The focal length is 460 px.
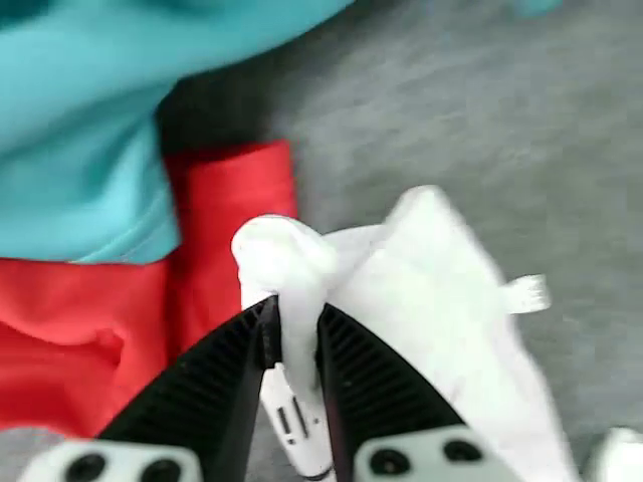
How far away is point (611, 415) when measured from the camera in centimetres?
22.6

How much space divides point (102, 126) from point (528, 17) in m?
0.14

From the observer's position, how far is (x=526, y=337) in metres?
0.20

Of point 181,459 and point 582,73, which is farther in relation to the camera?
point 582,73

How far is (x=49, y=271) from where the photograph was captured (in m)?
0.14

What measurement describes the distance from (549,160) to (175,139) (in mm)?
137

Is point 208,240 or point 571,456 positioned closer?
point 208,240

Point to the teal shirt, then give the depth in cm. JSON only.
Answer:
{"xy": [90, 130], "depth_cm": 10.8}

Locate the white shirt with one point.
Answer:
(423, 292)

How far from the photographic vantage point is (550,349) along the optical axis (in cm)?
20.7

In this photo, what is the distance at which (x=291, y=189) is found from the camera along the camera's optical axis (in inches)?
6.56

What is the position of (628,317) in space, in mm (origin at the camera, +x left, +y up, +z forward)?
(-142, -37, 204)

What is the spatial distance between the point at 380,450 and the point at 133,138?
3.70 inches

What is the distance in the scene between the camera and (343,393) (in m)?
0.09

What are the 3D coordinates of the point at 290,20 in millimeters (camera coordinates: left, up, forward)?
(5, 51, 110)

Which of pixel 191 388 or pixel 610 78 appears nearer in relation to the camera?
pixel 191 388

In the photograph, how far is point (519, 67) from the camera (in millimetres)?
157

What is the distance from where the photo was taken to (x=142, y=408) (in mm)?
86

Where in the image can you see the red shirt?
[90, 320]

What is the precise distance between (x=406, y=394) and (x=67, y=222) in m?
0.10
